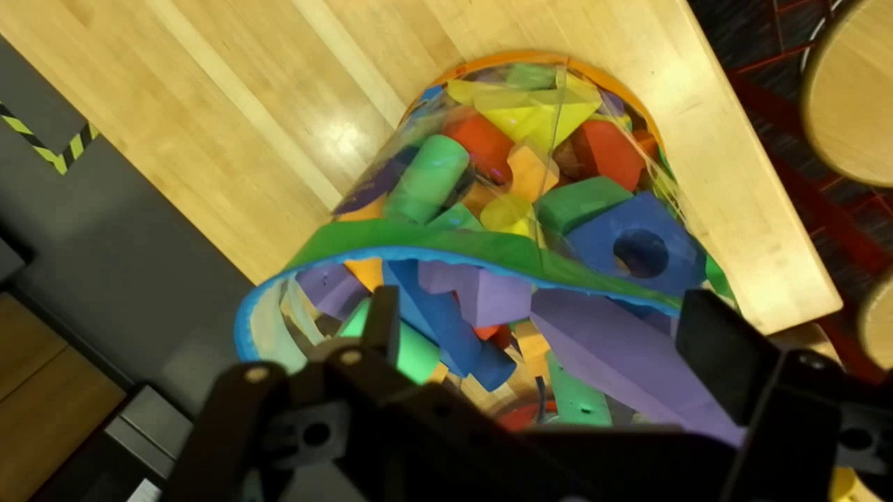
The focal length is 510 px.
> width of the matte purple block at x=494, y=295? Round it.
4 cm
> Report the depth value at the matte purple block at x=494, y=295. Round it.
29 cm
